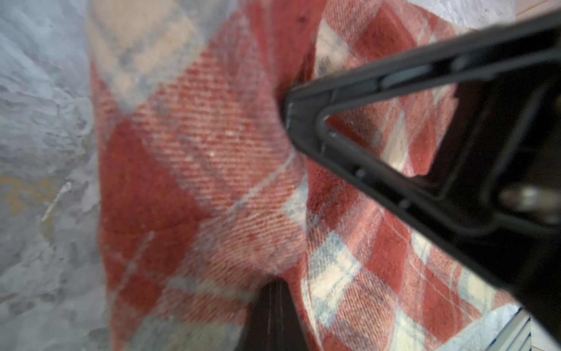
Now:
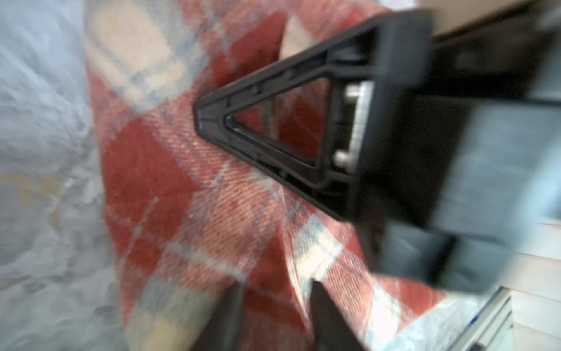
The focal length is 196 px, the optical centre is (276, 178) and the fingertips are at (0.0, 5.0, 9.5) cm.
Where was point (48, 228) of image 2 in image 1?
[40, 239]
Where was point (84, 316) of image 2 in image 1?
[77, 340]
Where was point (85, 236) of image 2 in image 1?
[81, 249]
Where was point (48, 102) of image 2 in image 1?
[46, 94]
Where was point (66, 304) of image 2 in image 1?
[56, 327]
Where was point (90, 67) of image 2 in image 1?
[91, 54]
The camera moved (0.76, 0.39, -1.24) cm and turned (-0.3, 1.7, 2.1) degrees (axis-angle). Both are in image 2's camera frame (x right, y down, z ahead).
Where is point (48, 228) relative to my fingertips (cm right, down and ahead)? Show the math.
In image 1: (40, 239)
Lens distortion: small
Without the rotation = (40, 239) rotated by (0.3, -1.7, -2.1) degrees = (28, 249)
Disparity in y = 249 - 228 = 21 px
Pixels from centre = 249 - 178 = 71 px
Depth = (focal length × move down - pixels from centre × move ahead) / disparity = (196 × 0.39 - 71 × (-1.24)) / 21 = (76.44 - (-88.04)) / 21 = 164.48 / 21 = 7.8 cm
Right of the camera = (x - centre x) × depth / focal length = (48 - 276) × 7.8 / 196 = -9.1 cm
Down from the camera = (y - centre y) × depth / focal length = (228 - 178) × 7.8 / 196 = 2.0 cm
From the fingertips = (right, down, depth) - fingertips = (-9.1, 2.0, 7.8) - (0.0, 5.0, 9.5) = (-9.1, -3.0, -1.7) cm
Would the fingertips close on that exact spot? no
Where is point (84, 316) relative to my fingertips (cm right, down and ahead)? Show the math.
In image 1: (77, 340)
Lens distortion: small
Without the rotation = (77, 340) rotated by (0.3, -1.7, -2.1) degrees = (72, 351)
Disparity in y = 351 - 316 = 35 px
Pixels from centre = 351 - 178 = 173 px
Depth = (focal length × move down - pixels from centre × move ahead) / disparity = (196 × 0.39 - 173 × (-1.24)) / 35 = (76.44 - (-214.52)) / 35 = 290.96 / 35 = 8.3 cm
Right of the camera ≈ -8.1 cm
Down from the camera ≈ 5.5 cm
From the fingertips = (right, down, depth) - fingertips = (-8.1, 5.5, 8.3) - (0.0, 5.0, 9.5) = (-8.1, 0.5, -1.2) cm
Would the fingertips close on that exact spot? no
